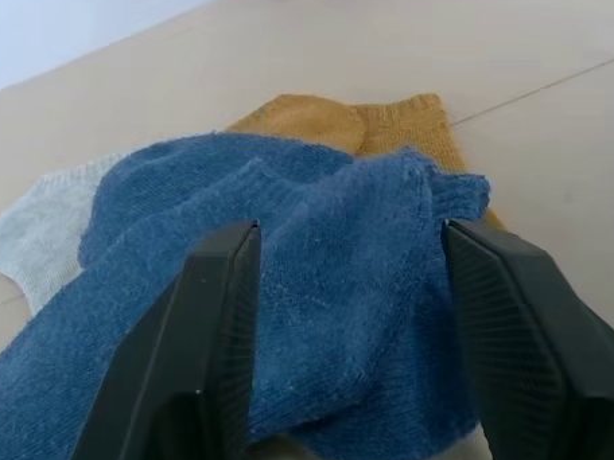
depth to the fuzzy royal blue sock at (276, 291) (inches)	4.8
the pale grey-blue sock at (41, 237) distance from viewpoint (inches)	8.9
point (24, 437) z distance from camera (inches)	5.0
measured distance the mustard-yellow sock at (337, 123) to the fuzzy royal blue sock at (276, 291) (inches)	3.9
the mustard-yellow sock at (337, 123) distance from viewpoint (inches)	8.0
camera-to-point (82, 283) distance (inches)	6.3
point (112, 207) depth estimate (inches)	7.5
